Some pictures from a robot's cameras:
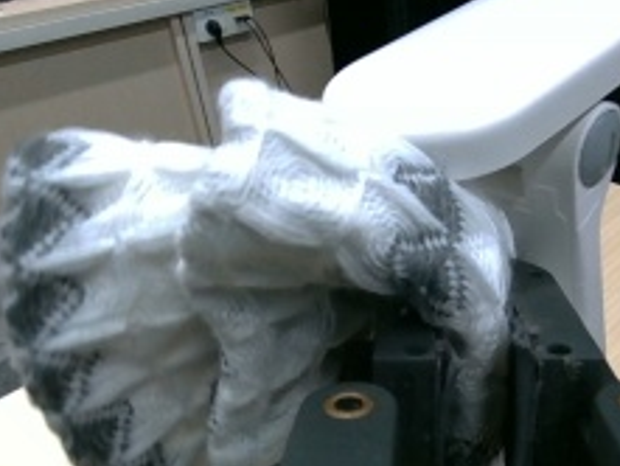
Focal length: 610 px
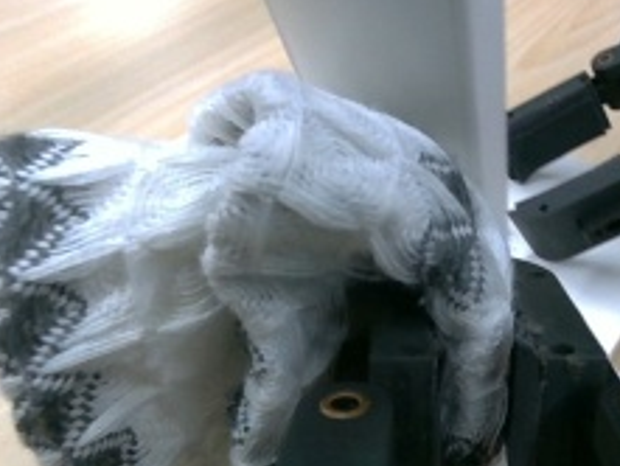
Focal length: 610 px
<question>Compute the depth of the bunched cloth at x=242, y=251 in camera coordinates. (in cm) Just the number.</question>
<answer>8.2</answer>
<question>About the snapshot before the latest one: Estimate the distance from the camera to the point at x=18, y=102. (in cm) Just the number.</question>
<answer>154.3</answer>
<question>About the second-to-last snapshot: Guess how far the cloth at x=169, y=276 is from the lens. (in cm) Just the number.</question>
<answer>9.2</answer>
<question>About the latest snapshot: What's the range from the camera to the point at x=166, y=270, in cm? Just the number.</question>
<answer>8.9</answer>
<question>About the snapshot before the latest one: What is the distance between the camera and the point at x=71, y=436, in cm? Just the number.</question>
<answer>9.7</answer>
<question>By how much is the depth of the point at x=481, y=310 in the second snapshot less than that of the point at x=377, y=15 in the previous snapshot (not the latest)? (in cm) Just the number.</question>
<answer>154.8</answer>
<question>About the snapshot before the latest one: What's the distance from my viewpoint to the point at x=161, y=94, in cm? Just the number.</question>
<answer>173.4</answer>
